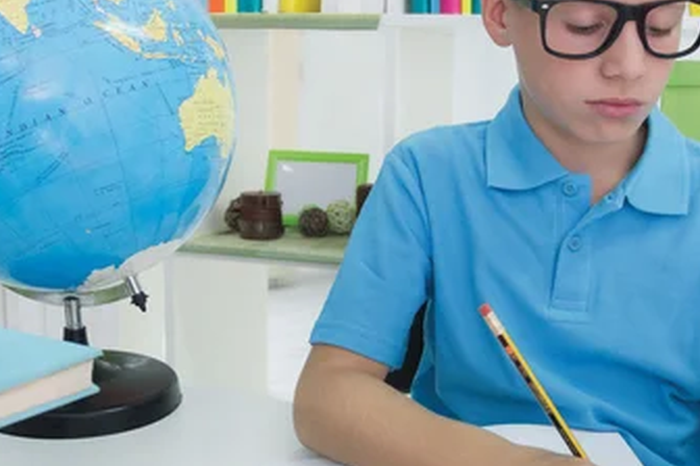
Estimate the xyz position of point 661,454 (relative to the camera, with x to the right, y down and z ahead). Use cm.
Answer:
(35, 25, 110)

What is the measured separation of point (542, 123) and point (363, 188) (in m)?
0.99

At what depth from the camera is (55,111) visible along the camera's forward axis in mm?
914

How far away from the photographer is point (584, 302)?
1.08 meters

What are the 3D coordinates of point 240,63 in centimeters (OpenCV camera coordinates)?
(-25, -40, 232)

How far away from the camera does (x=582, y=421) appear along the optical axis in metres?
1.07

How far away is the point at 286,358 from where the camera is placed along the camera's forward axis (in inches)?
141

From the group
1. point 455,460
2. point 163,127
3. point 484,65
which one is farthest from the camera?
point 484,65

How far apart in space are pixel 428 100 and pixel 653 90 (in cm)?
133

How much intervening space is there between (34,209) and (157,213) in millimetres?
124

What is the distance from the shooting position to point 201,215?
1.09 metres

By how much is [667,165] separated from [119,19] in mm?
615

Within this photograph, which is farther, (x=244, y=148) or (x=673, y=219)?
(x=244, y=148)

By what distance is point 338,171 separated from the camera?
227cm

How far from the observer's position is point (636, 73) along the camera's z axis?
0.97 metres

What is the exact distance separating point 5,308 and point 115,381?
4.45 feet

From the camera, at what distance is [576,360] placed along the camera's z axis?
1098 millimetres

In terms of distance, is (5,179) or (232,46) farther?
(232,46)

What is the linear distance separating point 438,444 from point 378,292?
0.32 meters

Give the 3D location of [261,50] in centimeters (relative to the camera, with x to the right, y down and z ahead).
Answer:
(-21, -43, 237)

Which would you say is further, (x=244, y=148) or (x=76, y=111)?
(x=244, y=148)

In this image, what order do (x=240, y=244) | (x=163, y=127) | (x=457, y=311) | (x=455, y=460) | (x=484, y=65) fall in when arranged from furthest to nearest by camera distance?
(x=484, y=65) > (x=240, y=244) > (x=457, y=311) > (x=163, y=127) > (x=455, y=460)

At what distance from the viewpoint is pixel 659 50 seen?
3.24ft
